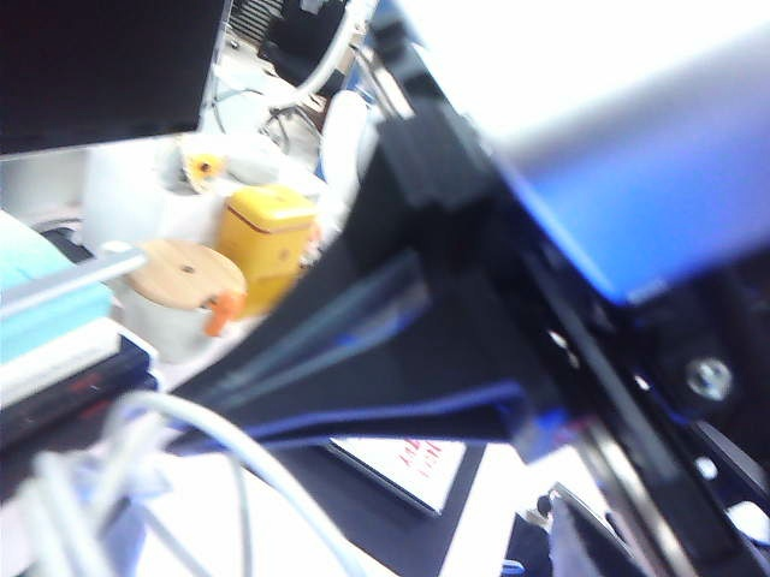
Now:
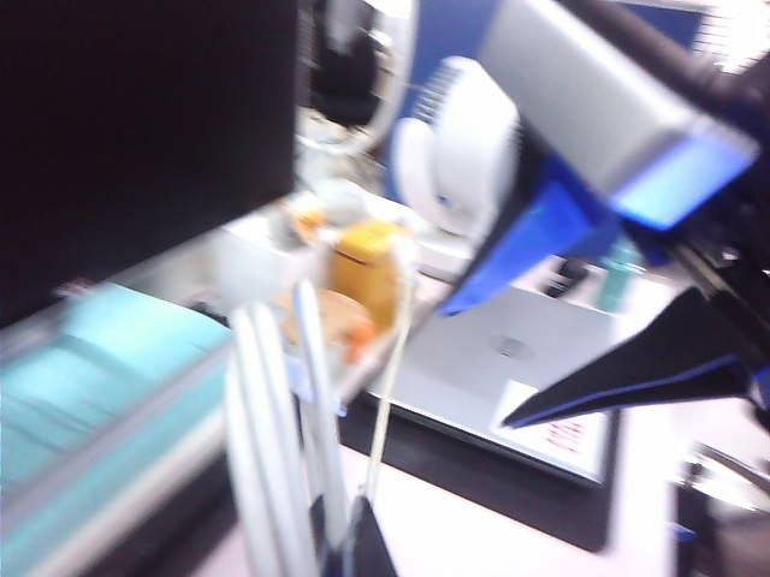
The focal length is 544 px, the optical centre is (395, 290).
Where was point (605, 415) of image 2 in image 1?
[467, 442]
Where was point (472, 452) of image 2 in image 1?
[319, 456]
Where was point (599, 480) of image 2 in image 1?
[440, 509]
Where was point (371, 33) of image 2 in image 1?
[345, 3]
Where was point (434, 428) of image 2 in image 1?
hidden
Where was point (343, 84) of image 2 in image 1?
[304, 47]
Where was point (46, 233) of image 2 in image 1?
out of view
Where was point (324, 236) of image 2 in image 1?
[219, 187]
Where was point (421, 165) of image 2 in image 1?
[349, 143]
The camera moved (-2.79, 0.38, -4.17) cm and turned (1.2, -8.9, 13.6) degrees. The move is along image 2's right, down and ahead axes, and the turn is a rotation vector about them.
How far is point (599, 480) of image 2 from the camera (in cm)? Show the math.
Same point in image 1: (440, 509)
Lens distortion: small
Corrected for the turn = (440, 509) rotated by (-1.2, 8.9, -13.6) degrees = (581, 502)
Parallax in y = 502 - 480 = 22 px
Pixels from centre = 502 - 290 = 212 px
Depth = (focal length × move down - pixels from centre × move ahead) / parallax = (544 × 0.38 - 212 × (-4.17)) / 22 = (206.72 - (-884.04)) / 22 = 1090.76 / 22 = 49.6 cm
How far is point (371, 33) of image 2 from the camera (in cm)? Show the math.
Same point in image 1: (345, 3)
Lens distortion: small
Corrected for the turn = (345, 3) rotated by (-1.2, 8.9, -13.6) degrees = (366, 30)
Parallax in x = 366 - 371 = -5 px, too small to triangulate
Depth by eye ≈ 357.5 cm
